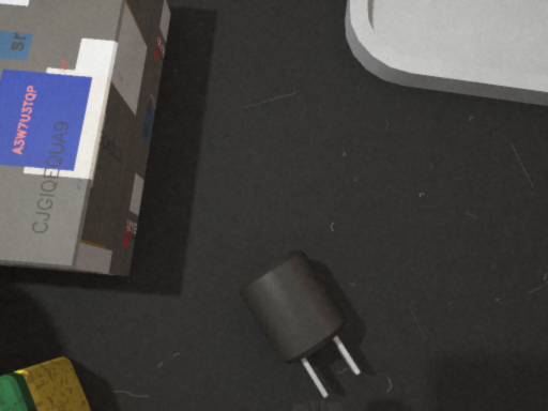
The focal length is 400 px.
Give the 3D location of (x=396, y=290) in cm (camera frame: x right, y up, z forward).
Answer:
(4.7, -3.3, 15.3)

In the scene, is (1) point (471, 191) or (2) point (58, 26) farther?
(1) point (471, 191)

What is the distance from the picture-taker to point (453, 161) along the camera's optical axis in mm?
165

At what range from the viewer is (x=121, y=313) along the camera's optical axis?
5.83 inches

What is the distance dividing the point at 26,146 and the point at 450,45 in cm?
16.7

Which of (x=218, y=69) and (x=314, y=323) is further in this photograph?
(x=218, y=69)

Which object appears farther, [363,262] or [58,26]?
[363,262]

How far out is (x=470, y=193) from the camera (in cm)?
16.2

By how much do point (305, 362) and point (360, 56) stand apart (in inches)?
4.91

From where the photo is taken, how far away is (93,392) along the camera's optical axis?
0.466 ft

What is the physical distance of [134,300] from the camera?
149mm

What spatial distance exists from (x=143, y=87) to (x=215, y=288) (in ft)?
0.263

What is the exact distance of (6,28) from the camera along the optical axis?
0.399 ft

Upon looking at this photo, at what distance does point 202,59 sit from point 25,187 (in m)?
0.092

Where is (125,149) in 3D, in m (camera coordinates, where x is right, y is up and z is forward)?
(-0.051, 0.019, 0.136)

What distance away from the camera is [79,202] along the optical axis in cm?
11.1

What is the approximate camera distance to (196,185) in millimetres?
159
